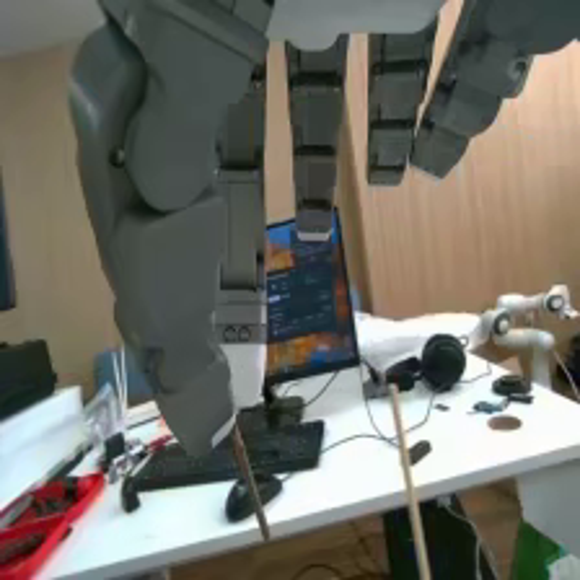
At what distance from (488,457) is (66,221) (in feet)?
9.727

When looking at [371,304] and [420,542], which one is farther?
[371,304]

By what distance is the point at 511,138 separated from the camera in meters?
2.466

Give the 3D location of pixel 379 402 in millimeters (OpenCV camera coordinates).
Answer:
(218, 219, 904)

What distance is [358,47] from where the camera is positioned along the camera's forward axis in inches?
97.88

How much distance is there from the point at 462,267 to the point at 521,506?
2033 mm

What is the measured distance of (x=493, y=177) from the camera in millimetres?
2465

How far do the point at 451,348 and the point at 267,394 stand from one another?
503 mm

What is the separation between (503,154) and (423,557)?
2772mm

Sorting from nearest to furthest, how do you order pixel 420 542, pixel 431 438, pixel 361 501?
pixel 420 542 → pixel 361 501 → pixel 431 438

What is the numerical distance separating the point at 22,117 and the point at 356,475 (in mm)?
3159

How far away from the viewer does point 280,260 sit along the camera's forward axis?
3.141ft

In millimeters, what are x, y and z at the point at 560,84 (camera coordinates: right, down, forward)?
(1873, -1083, 2473)

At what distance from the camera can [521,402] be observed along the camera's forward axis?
2.409ft

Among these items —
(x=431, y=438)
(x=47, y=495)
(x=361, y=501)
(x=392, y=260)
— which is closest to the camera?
(x=361, y=501)

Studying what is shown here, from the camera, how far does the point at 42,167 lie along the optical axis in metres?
2.645

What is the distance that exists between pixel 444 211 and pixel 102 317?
8.412ft

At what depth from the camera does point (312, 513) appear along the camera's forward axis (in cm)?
57.7

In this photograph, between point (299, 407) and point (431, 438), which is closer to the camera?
point (431, 438)

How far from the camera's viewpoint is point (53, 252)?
2.658 metres

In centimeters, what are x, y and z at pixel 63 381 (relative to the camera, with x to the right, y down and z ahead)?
(-172.8, 52.7, 263.8)

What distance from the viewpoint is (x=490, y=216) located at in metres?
2.473
